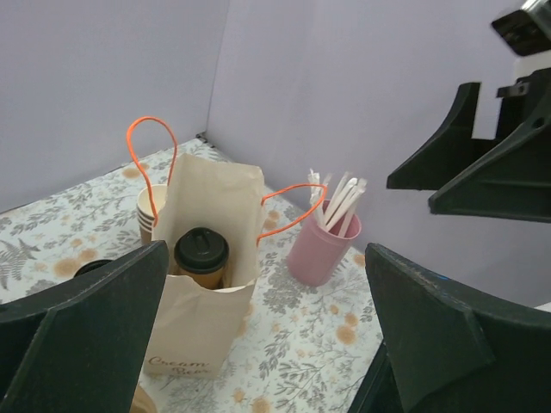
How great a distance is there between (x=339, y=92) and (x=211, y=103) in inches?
15.92

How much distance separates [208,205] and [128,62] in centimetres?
38.6

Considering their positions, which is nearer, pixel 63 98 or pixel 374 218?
pixel 63 98

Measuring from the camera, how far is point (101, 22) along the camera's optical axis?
1.984ft

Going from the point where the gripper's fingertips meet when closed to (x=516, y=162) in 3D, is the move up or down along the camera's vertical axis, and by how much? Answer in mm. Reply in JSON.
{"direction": "up", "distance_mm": 49}

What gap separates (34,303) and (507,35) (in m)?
0.35

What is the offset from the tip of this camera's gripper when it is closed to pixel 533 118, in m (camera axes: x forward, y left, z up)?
(0.062, -0.169, 0.076)

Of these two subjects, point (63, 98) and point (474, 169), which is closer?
point (474, 169)

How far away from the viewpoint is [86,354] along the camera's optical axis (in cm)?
8.5

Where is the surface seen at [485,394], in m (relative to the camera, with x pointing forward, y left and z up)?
(0.069, -0.045, -0.038)

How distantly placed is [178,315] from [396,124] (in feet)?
1.86

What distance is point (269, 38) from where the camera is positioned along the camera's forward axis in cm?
78.9

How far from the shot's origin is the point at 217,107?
975 mm

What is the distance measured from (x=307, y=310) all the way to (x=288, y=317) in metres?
0.05

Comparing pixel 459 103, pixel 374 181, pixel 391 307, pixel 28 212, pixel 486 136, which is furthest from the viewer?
pixel 374 181

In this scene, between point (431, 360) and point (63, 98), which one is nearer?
point (431, 360)

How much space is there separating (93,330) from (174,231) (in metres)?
0.49

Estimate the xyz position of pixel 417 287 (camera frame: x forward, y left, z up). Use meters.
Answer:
(0.097, -0.043, -0.023)

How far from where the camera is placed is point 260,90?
86.5 cm

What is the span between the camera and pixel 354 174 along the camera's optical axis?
804 mm

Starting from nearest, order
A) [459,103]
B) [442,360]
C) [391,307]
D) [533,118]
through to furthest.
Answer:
[442,360]
[391,307]
[533,118]
[459,103]

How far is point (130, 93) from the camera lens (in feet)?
2.44

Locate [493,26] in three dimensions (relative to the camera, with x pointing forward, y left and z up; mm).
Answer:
(274, -185, 151)

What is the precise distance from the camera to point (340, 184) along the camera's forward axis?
684 mm

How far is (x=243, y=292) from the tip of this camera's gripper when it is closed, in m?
0.22

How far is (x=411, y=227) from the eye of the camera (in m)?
0.77

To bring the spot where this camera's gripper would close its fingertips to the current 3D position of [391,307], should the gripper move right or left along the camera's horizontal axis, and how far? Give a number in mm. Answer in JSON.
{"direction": "right", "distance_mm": 45}
